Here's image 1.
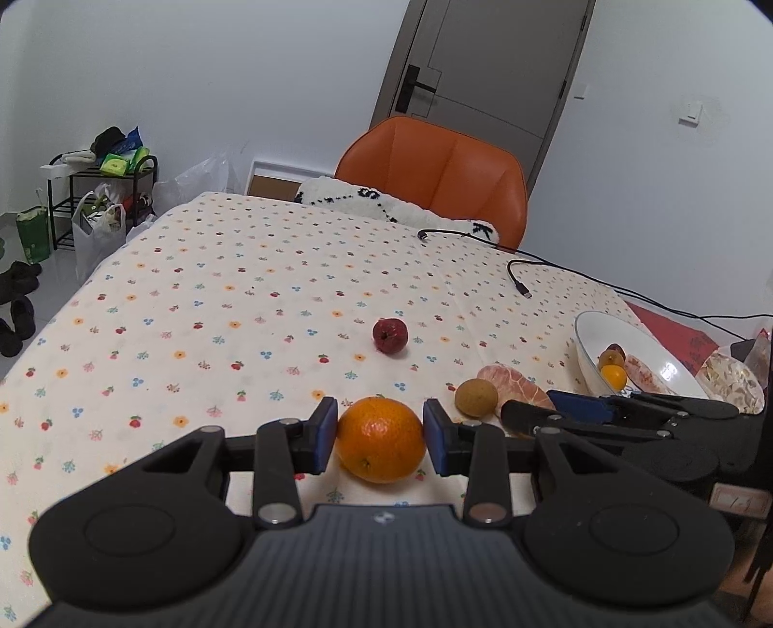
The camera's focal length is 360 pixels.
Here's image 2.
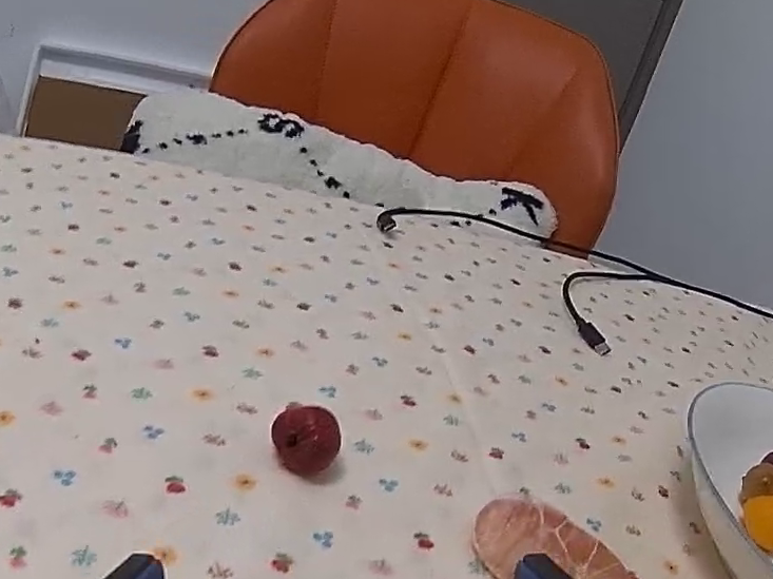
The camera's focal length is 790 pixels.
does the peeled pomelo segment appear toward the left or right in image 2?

Right.

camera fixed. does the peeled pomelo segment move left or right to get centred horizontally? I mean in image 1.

Left.

